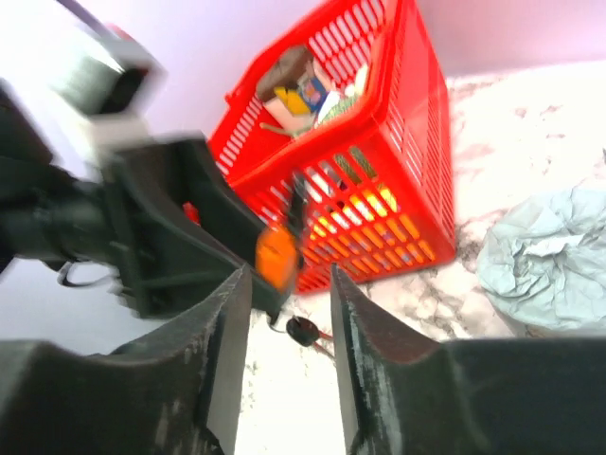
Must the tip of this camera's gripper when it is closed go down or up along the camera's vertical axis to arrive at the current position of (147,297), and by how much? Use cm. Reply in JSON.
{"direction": "down", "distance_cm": 2.0}

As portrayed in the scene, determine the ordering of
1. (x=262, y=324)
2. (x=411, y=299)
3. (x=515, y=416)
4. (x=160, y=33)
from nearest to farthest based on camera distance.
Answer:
(x=515, y=416), (x=411, y=299), (x=262, y=324), (x=160, y=33)

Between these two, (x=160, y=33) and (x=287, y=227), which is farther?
(x=160, y=33)

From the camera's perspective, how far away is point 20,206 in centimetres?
24.6

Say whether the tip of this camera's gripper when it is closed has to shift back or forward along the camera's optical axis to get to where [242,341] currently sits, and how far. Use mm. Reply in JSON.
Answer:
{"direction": "back", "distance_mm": 23}

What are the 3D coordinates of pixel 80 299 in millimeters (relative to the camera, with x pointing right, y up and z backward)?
(-431, -133, -707)

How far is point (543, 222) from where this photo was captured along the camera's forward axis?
26.1 centimetres

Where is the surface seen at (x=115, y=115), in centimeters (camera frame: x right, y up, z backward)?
(-11.3, 6.8, -22.0)

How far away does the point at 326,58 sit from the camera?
0.671m

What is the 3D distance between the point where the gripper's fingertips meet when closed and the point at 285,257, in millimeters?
68

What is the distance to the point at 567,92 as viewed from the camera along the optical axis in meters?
0.486

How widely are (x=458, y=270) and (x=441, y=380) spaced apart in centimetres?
41.8

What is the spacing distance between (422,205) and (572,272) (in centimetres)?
15.6

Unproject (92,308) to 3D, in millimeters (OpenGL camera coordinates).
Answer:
(-418, -155, -722)

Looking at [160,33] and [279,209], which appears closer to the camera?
[279,209]

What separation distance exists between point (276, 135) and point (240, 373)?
0.596 m

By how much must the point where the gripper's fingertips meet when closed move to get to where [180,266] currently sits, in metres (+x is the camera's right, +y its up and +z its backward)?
(-0.067, -0.002, -0.069)

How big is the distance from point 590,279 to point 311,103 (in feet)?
1.625

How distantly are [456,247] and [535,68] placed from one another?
0.331 meters

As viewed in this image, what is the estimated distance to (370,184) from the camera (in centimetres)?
34.2

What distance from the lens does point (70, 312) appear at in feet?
2.313

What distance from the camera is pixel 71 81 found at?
0.200m

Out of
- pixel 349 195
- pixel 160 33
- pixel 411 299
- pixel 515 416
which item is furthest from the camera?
pixel 160 33

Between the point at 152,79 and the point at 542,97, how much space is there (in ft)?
1.702

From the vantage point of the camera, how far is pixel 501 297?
25.0 centimetres

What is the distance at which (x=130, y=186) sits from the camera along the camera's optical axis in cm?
19.6

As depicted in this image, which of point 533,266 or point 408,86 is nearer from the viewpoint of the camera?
point 533,266
